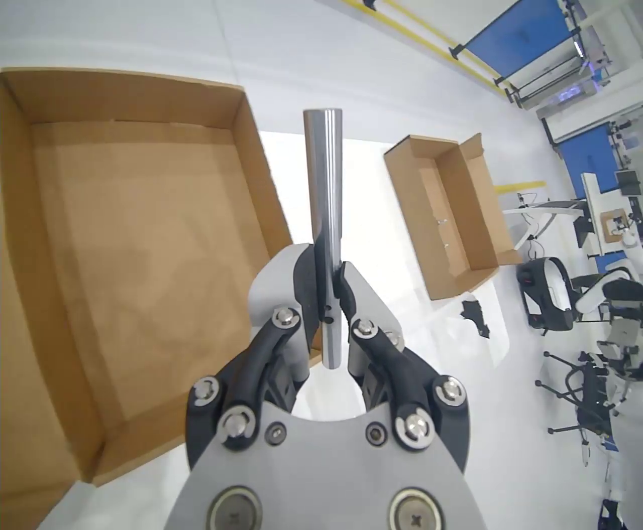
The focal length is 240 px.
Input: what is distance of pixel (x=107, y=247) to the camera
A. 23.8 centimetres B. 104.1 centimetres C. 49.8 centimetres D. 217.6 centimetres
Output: A.
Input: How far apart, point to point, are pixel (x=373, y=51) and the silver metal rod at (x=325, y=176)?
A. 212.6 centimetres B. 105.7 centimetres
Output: A.
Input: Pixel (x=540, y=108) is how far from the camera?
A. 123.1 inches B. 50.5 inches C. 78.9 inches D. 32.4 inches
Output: A.
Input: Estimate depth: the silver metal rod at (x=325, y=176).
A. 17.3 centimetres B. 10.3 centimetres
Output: B.
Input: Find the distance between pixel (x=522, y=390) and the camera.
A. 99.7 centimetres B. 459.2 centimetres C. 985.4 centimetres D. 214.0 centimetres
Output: D.
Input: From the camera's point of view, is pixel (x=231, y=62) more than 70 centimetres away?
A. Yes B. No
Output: A.
